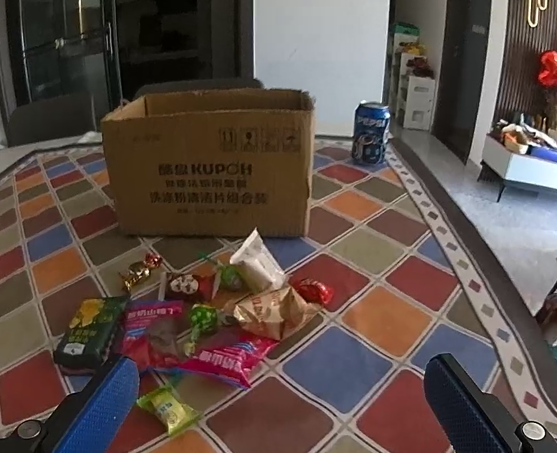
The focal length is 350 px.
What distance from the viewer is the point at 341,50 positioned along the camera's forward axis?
1410 mm

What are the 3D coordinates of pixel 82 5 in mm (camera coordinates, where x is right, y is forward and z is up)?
(-1034, 1365, 1196)

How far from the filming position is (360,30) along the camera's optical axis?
1353 mm

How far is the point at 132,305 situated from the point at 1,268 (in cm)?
24.1

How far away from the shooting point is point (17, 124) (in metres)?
0.919

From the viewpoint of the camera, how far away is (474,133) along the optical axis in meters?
2.567

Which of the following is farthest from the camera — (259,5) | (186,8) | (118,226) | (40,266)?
(186,8)

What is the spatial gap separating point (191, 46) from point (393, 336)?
12.029 ft

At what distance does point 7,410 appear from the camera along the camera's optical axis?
0.194 meters

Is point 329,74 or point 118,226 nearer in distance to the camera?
point 118,226

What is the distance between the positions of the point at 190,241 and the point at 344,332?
21.3cm

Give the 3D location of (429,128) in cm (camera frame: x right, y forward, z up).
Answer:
(164.5, 346.9, 109.3)

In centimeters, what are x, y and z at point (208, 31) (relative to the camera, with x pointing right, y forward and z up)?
(-36.2, 159.4, 102.3)

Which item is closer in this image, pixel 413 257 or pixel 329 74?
pixel 413 257

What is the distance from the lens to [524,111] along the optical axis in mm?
2087

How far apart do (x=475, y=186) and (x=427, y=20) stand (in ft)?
7.210

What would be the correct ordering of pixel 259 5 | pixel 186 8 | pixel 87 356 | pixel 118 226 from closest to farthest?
pixel 87 356, pixel 118 226, pixel 259 5, pixel 186 8

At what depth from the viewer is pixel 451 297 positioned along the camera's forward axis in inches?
12.66

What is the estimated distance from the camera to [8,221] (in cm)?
45.6

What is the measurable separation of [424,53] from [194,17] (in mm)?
2526

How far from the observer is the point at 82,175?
23.72 inches

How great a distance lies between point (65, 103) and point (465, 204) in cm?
225.4

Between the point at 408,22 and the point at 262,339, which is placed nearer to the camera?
the point at 262,339
